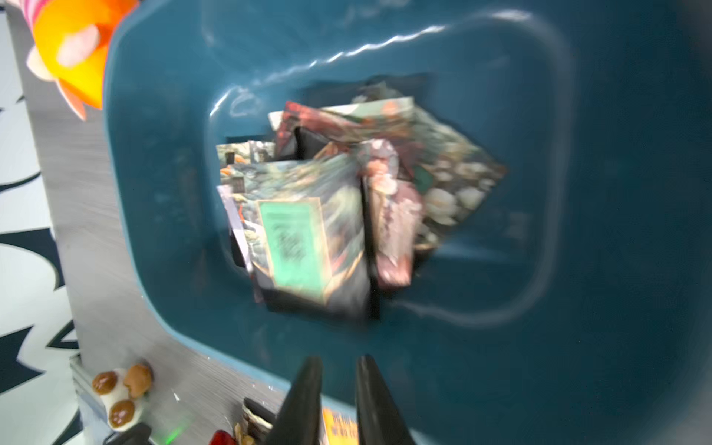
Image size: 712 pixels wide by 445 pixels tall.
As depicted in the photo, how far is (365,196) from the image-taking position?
12.3 centimetres

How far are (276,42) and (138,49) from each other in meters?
0.073

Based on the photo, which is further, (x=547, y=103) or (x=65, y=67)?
(x=65, y=67)

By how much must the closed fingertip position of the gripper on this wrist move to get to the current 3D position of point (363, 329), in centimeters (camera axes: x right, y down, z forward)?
(0.9, 0.3, 4.0)

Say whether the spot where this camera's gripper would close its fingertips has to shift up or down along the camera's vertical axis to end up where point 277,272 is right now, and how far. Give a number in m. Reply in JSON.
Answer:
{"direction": "up", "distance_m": 0.026}

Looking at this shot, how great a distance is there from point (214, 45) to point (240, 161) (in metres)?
0.067

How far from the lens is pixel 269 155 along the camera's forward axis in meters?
0.167

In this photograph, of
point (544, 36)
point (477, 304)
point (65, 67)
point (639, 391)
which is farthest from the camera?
point (65, 67)

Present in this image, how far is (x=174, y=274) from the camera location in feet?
0.601

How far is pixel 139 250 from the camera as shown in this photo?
0.555ft

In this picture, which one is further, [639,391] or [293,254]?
[293,254]

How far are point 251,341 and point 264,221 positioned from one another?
2.58 inches

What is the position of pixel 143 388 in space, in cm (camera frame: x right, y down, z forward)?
(-28.2, 21.4, 34.5)

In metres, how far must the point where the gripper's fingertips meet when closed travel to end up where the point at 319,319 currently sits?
0.048

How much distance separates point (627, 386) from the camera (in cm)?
8.0

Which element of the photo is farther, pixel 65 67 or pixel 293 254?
pixel 65 67

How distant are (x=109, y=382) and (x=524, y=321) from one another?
487mm

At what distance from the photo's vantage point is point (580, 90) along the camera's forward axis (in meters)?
0.096

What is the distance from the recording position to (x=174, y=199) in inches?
7.35

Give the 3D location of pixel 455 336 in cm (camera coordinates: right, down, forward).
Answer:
(5.5, 5.3, 12.4)

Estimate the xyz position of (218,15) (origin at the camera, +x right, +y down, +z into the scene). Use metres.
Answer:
(-0.057, -0.087, 0.112)

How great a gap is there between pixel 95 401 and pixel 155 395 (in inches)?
10.20

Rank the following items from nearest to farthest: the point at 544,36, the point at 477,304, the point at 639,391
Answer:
the point at 639,391
the point at 544,36
the point at 477,304

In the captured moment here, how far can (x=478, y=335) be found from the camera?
122 millimetres

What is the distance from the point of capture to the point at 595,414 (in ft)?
0.267

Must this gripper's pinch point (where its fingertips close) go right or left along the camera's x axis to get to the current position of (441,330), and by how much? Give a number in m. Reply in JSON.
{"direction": "right", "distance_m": 0.048}

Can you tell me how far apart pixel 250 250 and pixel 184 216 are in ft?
0.287
